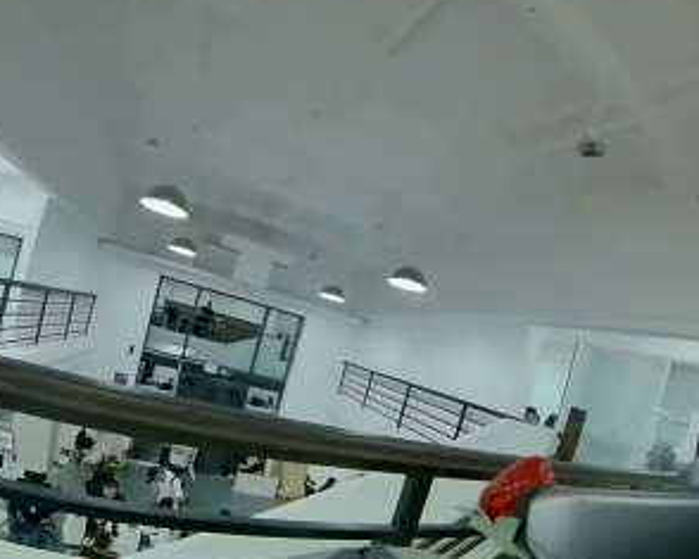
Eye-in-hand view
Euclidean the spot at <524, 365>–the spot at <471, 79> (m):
3.71
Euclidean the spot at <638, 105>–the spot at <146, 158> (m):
6.27
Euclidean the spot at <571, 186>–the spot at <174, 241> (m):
6.29
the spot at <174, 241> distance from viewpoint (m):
6.47
